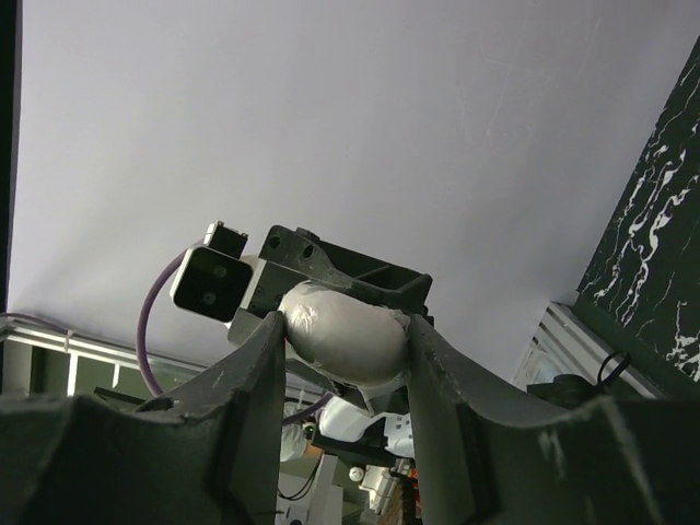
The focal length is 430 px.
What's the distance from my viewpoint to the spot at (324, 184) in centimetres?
68.0 centimetres
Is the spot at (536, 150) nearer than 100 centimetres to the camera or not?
yes
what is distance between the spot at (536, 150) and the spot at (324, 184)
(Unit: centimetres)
33.3 centimetres
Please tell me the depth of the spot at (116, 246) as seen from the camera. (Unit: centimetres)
71.6 centimetres
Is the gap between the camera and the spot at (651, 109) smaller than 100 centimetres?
yes
